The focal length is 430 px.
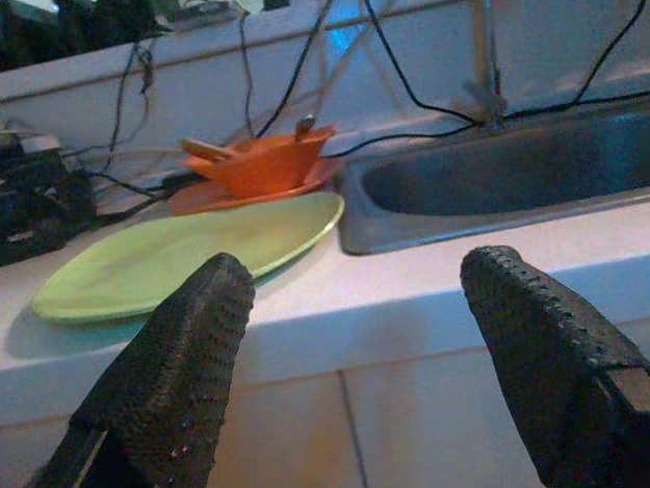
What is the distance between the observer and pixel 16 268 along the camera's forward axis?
45.1 cm

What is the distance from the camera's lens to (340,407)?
0.855 feet

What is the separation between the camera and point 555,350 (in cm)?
6.7

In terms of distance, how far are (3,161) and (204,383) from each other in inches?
28.30

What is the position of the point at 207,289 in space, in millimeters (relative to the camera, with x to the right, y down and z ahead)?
(-24, 9, 85)

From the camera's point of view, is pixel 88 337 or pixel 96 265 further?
pixel 96 265

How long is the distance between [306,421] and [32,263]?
1.222 feet

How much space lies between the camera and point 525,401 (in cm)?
7.6

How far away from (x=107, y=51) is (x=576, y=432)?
2.481 feet

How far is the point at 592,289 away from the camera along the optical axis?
222 mm

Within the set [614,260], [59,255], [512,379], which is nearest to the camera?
[512,379]

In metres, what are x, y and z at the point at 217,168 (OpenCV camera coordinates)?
(-0.119, -0.084, 0.469)

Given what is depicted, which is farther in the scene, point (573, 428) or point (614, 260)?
point (614, 260)

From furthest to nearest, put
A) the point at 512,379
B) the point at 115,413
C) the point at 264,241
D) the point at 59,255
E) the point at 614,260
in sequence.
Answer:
the point at 59,255, the point at 264,241, the point at 614,260, the point at 512,379, the point at 115,413

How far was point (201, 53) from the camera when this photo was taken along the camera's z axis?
63.8 cm

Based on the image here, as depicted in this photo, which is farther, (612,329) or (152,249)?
(152,249)

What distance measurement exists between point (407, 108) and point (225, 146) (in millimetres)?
306

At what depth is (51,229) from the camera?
501mm

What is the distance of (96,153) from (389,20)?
520mm

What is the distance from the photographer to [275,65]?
645 millimetres

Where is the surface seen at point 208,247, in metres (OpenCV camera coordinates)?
(-0.101, 0.003, 0.365)

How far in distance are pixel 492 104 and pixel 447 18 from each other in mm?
148

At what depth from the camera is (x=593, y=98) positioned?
27.14 inches
